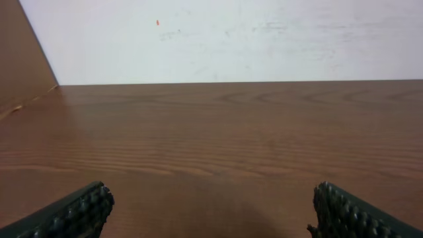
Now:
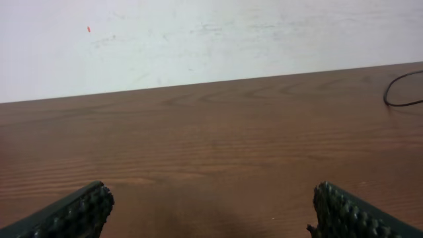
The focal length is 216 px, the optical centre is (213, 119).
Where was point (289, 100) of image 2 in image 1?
[353, 108]
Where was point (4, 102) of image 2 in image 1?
[81, 84]
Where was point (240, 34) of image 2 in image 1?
[304, 34]
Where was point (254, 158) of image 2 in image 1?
[315, 166]
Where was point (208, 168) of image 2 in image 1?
[265, 168]
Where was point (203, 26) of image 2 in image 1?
[267, 24]
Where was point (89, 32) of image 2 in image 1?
[157, 25]
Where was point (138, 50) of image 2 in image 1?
[200, 45]
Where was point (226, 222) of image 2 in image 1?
[284, 226]
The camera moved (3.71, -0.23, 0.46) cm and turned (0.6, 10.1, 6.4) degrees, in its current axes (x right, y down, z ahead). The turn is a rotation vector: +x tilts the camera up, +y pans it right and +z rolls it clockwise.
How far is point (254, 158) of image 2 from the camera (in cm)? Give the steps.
In image 1: (315, 166)
Lens distortion: small
Without the rotation = (315, 166) rotated by (-0.6, -10.1, -6.4) degrees = (276, 156)
Parallax in x = 276 - 254 = 22 px
Pixels from centre = 276 - 213 = 63 px
Depth = (focal length * move right - pixels from centre * move ahead) / parallax = (216 * 3.71 - 63 * 0.46) / 22 = (801.36 - 28.98) / 22 = 772.38 / 22 = 35.1 cm
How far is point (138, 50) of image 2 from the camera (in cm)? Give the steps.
In image 1: (200, 45)
Lens distortion: small
Without the rotation = (200, 45) rotated by (-0.6, -10.1, -6.4) degrees = (153, 49)
Parallax in x = 153 - 138 = 15 px
Pixels from centre = 153 - 213 = -60 px
Depth = (focal length * move right - pixels from centre * move ahead) / parallax = (216 * 3.71 - (-60) * 0.46) / 15 = (801.36 - (-27.6)) / 15 = 828.96 / 15 = 55.3 cm
